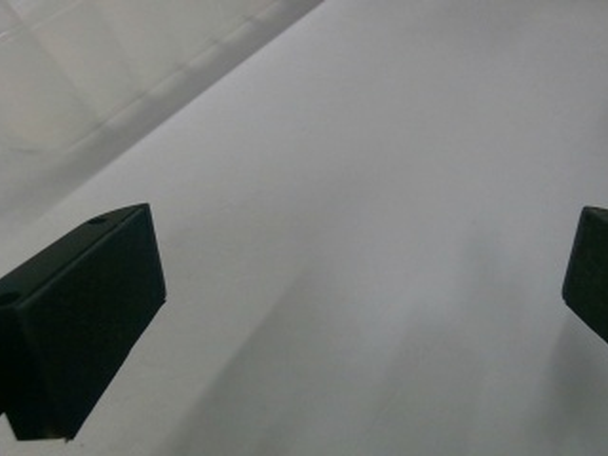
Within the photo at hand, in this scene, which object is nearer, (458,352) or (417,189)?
(458,352)

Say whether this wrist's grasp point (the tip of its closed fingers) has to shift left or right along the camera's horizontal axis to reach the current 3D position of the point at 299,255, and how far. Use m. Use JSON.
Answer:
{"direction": "left", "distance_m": 0.020}

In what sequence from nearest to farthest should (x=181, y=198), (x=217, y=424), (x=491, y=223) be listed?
(x=217, y=424)
(x=491, y=223)
(x=181, y=198)

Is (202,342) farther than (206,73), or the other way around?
(206,73)

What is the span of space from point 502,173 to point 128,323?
5.24 inches

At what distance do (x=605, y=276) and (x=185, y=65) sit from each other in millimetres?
201

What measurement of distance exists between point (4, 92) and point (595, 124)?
0.23 metres

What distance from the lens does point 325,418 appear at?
0.11 meters

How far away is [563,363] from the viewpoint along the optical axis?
10.8 centimetres

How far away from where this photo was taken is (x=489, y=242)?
0.13 meters

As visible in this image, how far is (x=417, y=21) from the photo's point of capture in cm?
20.7

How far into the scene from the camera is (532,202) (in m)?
0.14

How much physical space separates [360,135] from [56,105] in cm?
12.4

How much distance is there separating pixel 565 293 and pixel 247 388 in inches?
3.35

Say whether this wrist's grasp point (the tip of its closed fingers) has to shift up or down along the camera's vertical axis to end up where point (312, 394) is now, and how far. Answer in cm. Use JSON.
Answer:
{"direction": "down", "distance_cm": 4.0}

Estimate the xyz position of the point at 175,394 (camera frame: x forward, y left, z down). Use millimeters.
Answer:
(119, 36, 47)

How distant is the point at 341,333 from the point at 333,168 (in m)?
0.07

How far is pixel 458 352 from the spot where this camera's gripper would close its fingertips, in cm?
3.9

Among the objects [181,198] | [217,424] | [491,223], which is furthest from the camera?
[181,198]

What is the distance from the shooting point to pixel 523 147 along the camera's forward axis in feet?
0.51

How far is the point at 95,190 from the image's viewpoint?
0.17 metres

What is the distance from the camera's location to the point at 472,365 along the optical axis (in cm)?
11.2

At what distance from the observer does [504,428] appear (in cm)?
10.2

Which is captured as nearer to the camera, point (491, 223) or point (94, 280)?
point (94, 280)

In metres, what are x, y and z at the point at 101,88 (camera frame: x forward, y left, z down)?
(0.183, 0.087, -0.060)

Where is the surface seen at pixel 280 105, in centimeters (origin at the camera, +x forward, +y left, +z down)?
(18.6, 1.0, -5.5)

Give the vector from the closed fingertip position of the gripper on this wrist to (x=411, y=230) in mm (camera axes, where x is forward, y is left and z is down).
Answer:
(29, -19, -5)
